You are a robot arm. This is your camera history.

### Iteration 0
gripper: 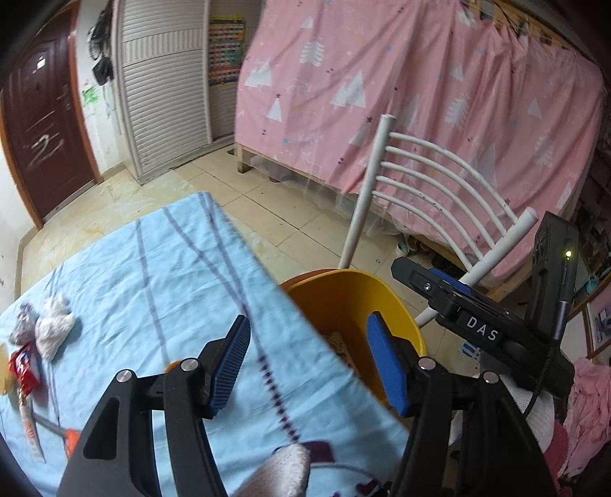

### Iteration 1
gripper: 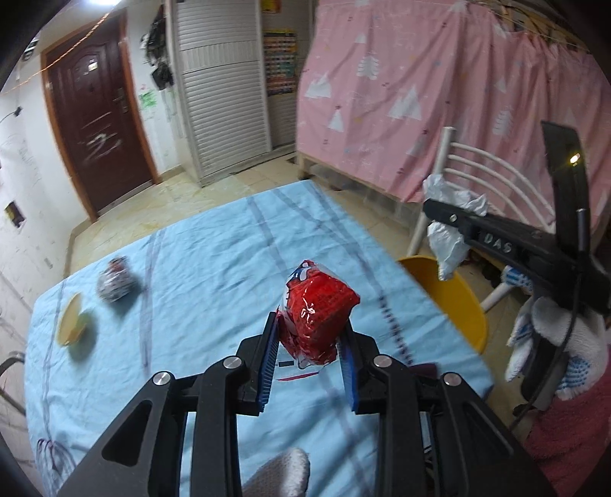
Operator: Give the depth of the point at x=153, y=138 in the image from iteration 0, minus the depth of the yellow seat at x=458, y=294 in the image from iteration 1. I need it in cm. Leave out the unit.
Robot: 99.8
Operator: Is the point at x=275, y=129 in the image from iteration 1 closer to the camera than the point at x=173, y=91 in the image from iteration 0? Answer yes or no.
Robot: no
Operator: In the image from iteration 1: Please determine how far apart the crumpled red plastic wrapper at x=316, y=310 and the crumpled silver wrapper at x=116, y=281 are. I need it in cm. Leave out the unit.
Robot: 25.4
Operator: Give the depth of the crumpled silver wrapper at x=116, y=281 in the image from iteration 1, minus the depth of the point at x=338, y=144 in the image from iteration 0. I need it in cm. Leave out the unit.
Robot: -90.1
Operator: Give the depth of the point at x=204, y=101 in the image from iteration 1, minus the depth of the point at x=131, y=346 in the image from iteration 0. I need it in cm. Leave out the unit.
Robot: 123.0
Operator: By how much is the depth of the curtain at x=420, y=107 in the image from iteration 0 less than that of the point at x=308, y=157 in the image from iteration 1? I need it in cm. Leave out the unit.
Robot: 77.9
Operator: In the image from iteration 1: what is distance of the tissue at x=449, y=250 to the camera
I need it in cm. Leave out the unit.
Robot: 17.9
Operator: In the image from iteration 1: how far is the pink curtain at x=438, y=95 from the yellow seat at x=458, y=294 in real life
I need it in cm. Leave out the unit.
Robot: 103.9
